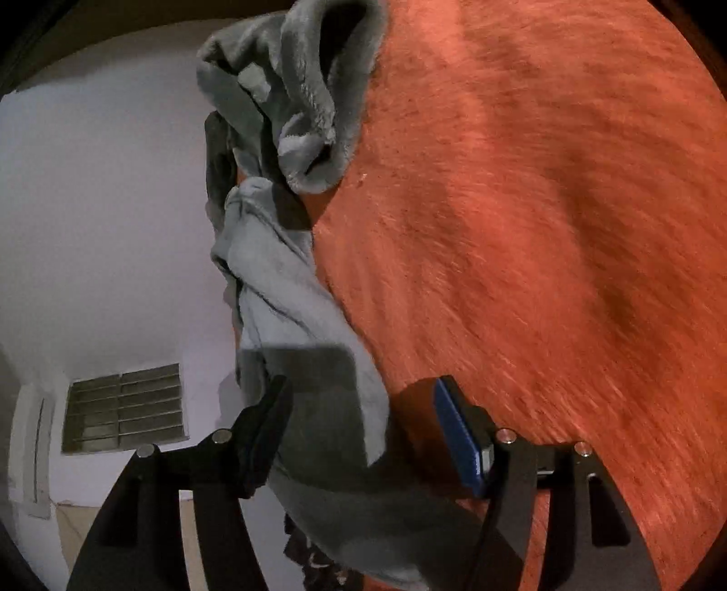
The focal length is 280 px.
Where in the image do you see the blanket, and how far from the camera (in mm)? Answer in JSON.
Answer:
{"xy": [545, 205], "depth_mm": 72}

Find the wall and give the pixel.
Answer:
[91, 227]

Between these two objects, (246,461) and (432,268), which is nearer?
(246,461)

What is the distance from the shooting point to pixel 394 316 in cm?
14.7

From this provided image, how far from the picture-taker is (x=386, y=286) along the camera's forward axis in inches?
5.88

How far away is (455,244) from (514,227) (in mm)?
28

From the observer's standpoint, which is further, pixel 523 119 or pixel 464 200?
pixel 464 200

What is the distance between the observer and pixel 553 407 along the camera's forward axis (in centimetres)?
7.9

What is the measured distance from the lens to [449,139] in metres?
0.097

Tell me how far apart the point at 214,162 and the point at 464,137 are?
69.6 centimetres

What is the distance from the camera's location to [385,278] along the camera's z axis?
0.488 ft

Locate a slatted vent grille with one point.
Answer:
(123, 409)

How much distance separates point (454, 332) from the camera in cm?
11.6

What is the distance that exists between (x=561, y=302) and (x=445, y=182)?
0.065m

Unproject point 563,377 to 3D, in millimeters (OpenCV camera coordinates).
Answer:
(70, 25, 76)

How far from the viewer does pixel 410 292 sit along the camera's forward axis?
13.5 cm

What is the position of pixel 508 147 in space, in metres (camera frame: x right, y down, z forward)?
(0.052, -0.056, 0.078)

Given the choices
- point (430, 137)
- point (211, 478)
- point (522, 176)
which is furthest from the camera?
point (430, 137)

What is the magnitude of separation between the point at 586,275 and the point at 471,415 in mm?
59

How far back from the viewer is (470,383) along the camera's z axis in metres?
0.111
